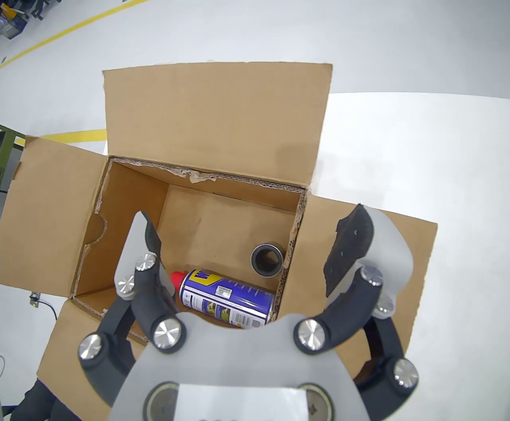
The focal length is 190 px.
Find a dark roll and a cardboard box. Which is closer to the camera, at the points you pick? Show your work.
Dark roll: pixel (266, 260), depth: about 32.2 cm
Cardboard box: pixel (216, 117), depth: about 21.9 cm
Depths: 21.9 < 32.2
Answer: cardboard box
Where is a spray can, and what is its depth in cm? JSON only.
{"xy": [226, 298], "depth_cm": 30.9}
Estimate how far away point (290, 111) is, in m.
0.196
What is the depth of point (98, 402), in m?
0.225
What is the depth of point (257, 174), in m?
0.217
